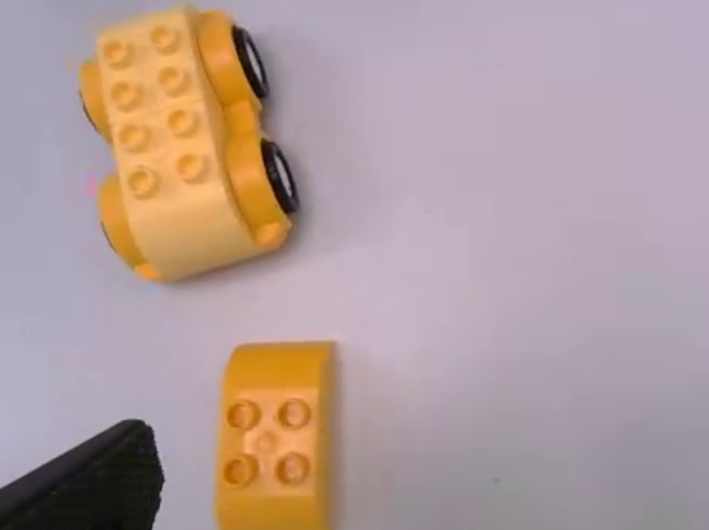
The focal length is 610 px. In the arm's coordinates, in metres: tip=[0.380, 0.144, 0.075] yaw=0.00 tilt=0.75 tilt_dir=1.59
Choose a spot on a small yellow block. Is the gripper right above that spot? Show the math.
Small yellow block: at (273, 457)
Where the gripper would land: (459, 430)
Error right in the image ≈ -0.055 m
Error up in the image ≈ -0.007 m
Image right, in the arm's axes = (cos(yaw), sin(yaw)) = (cos(0.00), sin(0.00)) = (1.000, 0.000)
Image up, in the arm's axes = (-sin(yaw), cos(yaw)) = (0.000, 1.000)
Move = error right × image right + error up × image up = -0.055 × (1.000, 0.000) + (-0.007) × (0.000, 1.000) = (-0.055, -0.007) m
New position = tip + move = (0.380, 0.144) + (-0.055, -0.007) = (0.325, 0.137) m
Distance to move = √((-0.055)² + (-0.007)²) = 0.055 m
Lined up (within 0.02 m)? 0.055 ≥ 0.02, so no
